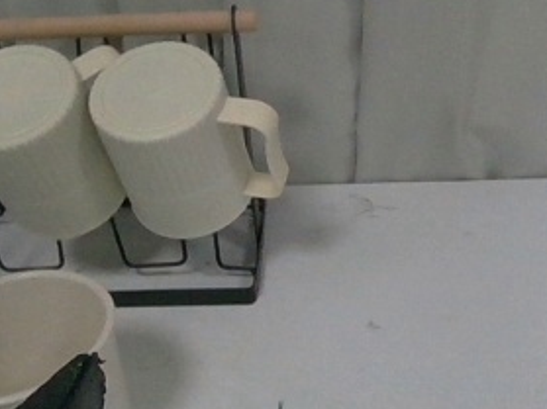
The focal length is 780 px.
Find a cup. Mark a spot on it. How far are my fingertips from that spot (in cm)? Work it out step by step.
Where the fingertips would meet: at (387, 358), depth ≈ 10.0 cm
Cup: at (165, 116), depth ≈ 41.3 cm
Forward = object depth - fingertip depth = 41.3 - 10.0 = 31.3 cm
Right of the fingertips ≈ -9.3 cm
Down from the fingertips ≈ -5.8 cm
Distance = √(forward² + right² + down²) = √(31.3² + (-9.3)² + (-5.8)²) = 33.2 cm
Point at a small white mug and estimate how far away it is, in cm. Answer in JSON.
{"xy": [14, 110], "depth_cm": 41.7}
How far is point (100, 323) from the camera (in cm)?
37.8
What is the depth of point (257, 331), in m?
0.485
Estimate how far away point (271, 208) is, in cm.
60.6
